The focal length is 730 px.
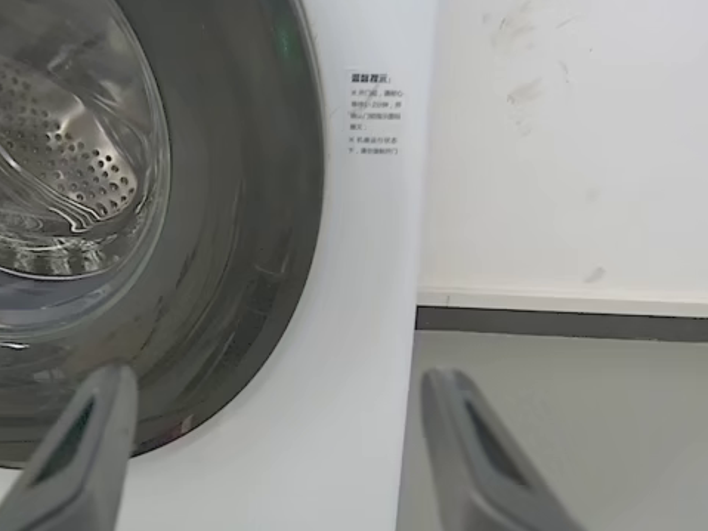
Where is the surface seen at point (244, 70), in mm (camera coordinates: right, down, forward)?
(-59, -102, 394)

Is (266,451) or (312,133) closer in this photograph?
(312,133)

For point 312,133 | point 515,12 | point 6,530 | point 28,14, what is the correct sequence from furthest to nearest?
point 515,12
point 28,14
point 312,133
point 6,530

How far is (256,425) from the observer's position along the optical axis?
541 millimetres

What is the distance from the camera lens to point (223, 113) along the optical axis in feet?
1.352

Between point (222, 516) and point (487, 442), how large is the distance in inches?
21.48

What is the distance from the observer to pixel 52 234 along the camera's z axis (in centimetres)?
53.1

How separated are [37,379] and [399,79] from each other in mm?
326

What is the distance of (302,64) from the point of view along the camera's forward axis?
38.6 centimetres

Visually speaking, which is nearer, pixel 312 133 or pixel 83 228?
pixel 312 133

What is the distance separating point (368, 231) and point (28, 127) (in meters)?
0.252

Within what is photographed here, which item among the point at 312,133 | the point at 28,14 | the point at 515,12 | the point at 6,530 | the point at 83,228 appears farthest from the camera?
the point at 515,12

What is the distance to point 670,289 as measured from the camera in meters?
1.139

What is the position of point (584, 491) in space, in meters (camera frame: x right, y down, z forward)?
(0.266, 0.264, 0.867)

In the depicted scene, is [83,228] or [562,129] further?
[562,129]

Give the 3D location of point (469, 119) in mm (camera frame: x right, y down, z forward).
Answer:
(150, -196, 1044)

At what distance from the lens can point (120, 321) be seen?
0.496 meters

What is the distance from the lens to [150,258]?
19.03 inches

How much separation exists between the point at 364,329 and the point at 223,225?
0.123m

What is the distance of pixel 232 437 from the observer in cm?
54.8

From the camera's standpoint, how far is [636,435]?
96.6 cm

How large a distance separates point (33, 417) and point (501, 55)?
2.475ft

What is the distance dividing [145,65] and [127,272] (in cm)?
14.7
